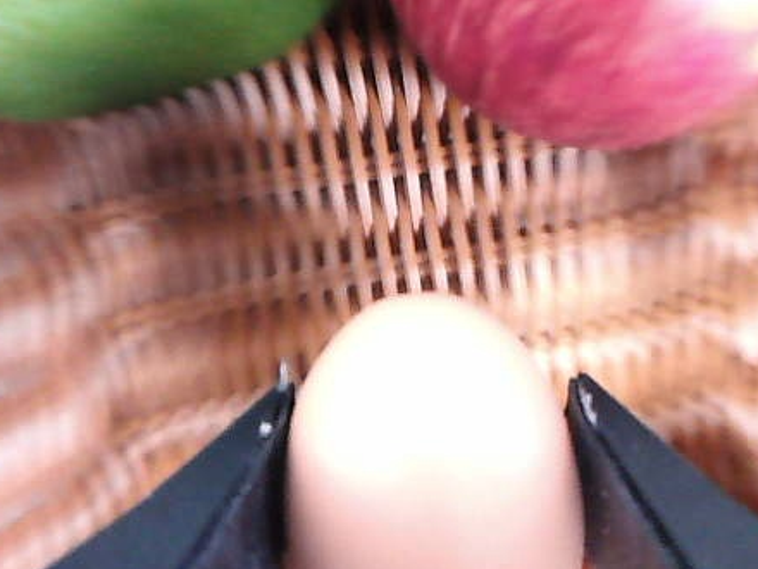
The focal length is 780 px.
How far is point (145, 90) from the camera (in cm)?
12.8
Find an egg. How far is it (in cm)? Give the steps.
Location: (434, 493)
Edge pixels: (288, 463), (574, 463)
Span in the image = 574 - 288 = 286 px
Real span ≈ 3.8 cm
Distance from the camera = focal length * real span / span in the image = 780 * 3.8 / 286 = 10.4 cm
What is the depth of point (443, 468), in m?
0.097
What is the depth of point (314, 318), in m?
0.164
